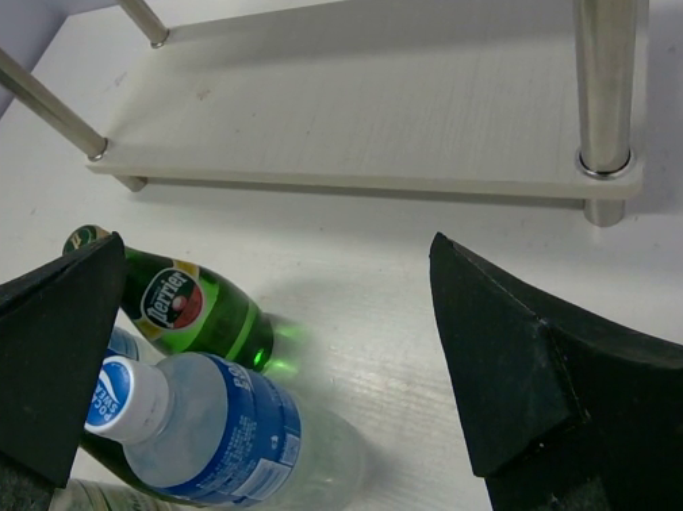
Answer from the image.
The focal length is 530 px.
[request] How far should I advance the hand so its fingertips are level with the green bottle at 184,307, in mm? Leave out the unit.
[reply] 73
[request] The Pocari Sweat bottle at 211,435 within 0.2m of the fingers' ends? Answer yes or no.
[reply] Yes.
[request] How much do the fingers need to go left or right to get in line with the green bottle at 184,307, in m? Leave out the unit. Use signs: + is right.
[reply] -0.064
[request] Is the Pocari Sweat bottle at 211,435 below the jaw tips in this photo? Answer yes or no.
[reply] Yes.
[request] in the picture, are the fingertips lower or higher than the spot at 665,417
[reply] Higher.
